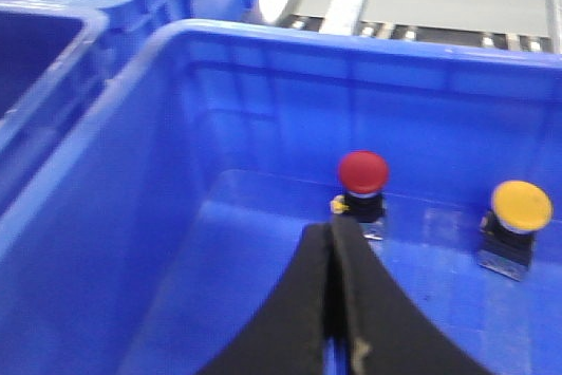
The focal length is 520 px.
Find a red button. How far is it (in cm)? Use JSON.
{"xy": [363, 169], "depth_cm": 37.4}
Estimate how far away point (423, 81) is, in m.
0.353
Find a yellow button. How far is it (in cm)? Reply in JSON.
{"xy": [521, 204], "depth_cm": 34.5}
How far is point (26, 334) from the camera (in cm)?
26.8
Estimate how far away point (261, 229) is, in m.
0.430
